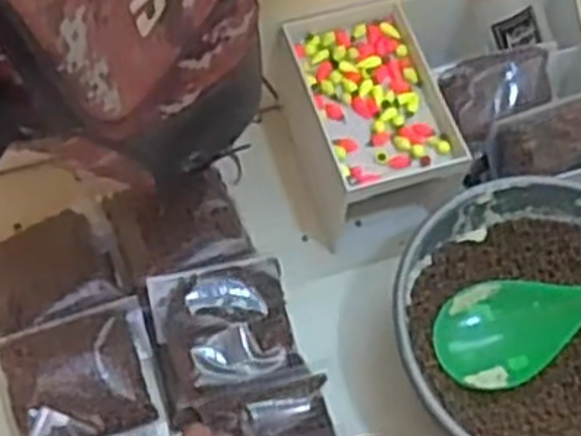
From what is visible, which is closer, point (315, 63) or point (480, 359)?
point (480, 359)

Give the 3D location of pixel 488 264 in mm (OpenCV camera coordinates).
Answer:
(135, 31, 663)

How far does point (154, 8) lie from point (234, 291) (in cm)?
28.0

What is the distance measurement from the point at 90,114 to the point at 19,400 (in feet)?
0.915

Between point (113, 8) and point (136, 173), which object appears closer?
point (113, 8)

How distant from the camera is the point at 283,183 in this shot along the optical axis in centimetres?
73.7

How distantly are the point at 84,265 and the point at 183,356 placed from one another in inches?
3.86

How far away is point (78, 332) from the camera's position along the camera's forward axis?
0.631 meters

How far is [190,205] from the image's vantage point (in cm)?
68.5

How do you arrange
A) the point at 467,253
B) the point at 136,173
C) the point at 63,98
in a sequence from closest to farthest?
the point at 63,98
the point at 136,173
the point at 467,253

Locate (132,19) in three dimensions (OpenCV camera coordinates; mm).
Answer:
(-68, -85, 412)

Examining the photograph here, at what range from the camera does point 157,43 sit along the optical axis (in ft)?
1.436

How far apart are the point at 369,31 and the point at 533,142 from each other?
14.5 centimetres

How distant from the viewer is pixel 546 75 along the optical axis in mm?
720

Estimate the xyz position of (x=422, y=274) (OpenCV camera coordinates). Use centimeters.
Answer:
(8.8, 3.8, 65.0)

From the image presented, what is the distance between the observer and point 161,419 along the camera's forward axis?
640 mm

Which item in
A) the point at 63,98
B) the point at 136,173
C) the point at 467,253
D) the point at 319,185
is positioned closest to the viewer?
the point at 63,98

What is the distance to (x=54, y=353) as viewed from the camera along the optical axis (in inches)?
24.51

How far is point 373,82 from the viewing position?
68.5cm

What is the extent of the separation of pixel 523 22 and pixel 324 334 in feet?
0.913

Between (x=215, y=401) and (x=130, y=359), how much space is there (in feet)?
0.210

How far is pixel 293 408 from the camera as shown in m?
0.644
